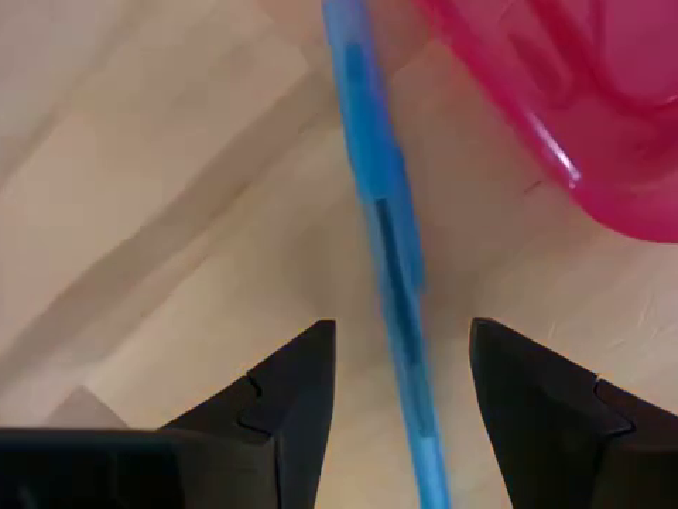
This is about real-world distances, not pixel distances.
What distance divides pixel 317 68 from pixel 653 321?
99 millimetres

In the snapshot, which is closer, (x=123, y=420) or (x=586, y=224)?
(x=586, y=224)

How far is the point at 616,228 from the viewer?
0.323 ft

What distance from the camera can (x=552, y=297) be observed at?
0.11 meters

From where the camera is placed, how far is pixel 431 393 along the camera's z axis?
11.6cm

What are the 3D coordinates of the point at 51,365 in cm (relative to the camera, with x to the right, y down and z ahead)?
(-7.6, 3.0, 12.2)

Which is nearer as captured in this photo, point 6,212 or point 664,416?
point 664,416

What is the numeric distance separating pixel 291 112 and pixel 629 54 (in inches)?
2.85

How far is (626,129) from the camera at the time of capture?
0.10m

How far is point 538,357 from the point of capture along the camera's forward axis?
8.0cm

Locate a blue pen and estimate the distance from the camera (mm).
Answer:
[384, 242], 107 mm

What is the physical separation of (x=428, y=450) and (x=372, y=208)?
6.5cm

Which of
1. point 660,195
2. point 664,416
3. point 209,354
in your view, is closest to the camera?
point 664,416

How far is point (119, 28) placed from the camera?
0.10 metres

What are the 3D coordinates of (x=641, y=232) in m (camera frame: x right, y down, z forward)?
(0.066, -0.005, 0.097)

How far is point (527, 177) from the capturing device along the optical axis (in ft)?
0.34

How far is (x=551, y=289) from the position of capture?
10.8 centimetres

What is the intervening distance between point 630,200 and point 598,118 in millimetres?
19
